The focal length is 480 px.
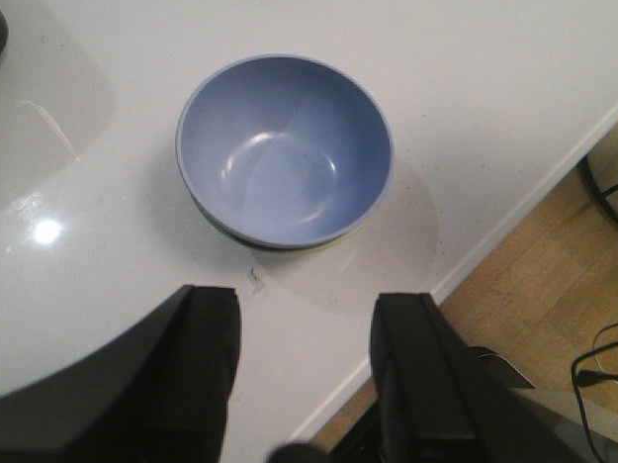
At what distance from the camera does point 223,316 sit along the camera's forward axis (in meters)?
0.105

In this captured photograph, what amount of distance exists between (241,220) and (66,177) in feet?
0.469

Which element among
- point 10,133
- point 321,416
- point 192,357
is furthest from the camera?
point 10,133

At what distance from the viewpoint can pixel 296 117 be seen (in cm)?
34.8

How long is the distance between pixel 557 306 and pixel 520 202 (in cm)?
90.9

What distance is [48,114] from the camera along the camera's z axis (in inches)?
14.77

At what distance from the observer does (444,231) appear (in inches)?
14.10

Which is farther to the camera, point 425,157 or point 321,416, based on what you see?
point 425,157

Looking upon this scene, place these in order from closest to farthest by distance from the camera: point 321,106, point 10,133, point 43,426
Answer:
point 43,426
point 321,106
point 10,133

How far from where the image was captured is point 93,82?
38.5 centimetres

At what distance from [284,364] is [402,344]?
9.55 inches

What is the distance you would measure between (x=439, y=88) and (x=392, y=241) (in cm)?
14.0

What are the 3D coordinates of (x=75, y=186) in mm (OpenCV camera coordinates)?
(-171, -33, 358)

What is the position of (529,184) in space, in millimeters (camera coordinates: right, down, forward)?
(169, -36, 373)

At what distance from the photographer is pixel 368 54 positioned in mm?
403

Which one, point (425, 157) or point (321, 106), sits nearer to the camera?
point (321, 106)

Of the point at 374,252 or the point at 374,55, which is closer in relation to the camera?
the point at 374,252

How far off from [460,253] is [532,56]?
0.190 meters

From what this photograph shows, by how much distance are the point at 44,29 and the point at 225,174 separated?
8.55 inches

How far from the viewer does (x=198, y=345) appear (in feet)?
0.312

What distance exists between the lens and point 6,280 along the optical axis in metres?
0.335

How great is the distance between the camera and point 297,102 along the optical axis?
342mm

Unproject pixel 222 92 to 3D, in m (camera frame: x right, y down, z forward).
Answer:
(-0.057, -0.091, 0.316)
